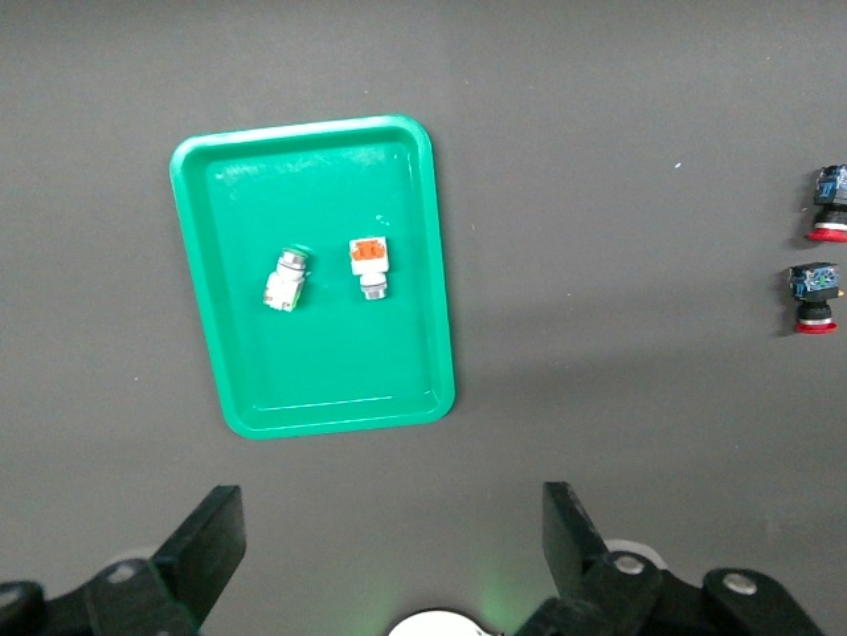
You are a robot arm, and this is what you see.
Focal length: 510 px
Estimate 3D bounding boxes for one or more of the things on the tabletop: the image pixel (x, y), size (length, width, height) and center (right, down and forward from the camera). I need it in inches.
1. green plastic tray: [340, 362], [12.9, 10.3, 1.2], [-4.3, -1.3, 21.9] in

